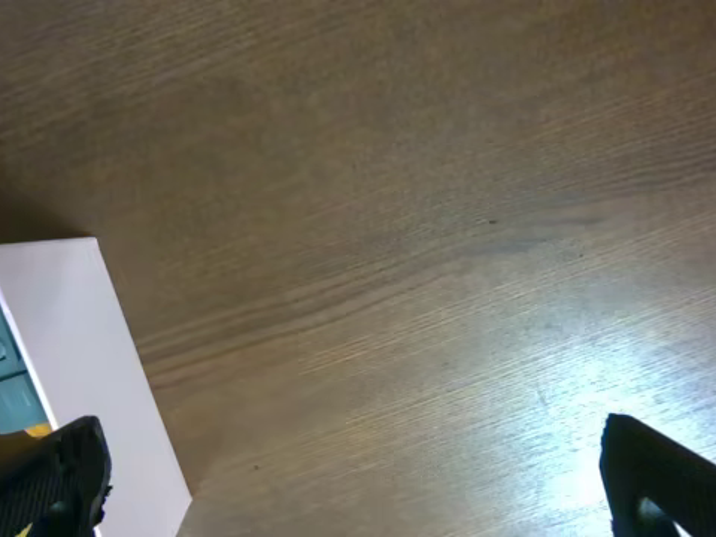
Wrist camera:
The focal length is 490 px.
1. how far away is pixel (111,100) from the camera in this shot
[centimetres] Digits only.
28.9
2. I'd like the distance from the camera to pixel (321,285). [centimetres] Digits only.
31.1
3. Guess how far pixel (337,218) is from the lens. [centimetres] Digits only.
30.7
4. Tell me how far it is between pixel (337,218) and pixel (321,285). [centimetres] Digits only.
4.4
